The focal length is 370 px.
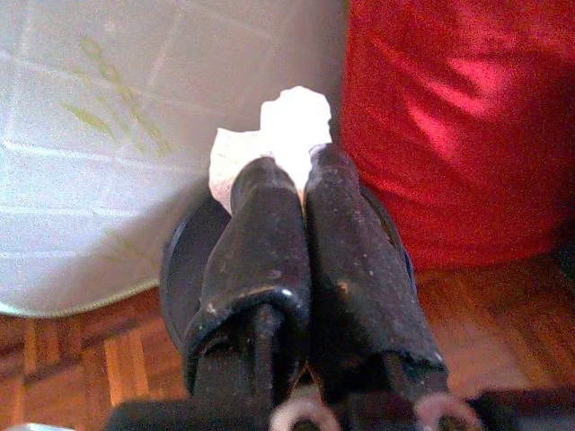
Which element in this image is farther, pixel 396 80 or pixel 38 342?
pixel 38 342

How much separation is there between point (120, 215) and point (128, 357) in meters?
0.30

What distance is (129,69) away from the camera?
353 millimetres

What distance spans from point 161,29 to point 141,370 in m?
0.57

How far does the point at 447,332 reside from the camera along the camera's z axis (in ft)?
1.96

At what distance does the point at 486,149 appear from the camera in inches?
15.49

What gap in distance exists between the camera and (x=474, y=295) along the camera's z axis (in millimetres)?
616

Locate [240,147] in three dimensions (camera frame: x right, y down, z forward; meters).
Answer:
(-0.013, -0.017, 0.100)

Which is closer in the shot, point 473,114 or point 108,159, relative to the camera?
point 473,114

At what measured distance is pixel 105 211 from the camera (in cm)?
51.1

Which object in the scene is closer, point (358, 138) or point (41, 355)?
point (358, 138)

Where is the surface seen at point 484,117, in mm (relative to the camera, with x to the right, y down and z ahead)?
(197, -92, 352)

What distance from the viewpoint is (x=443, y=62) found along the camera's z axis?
11.49 inches

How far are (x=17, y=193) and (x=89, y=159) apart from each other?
97mm

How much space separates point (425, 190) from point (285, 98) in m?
0.38

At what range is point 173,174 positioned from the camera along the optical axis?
0.50 meters

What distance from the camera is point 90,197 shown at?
0.48 m
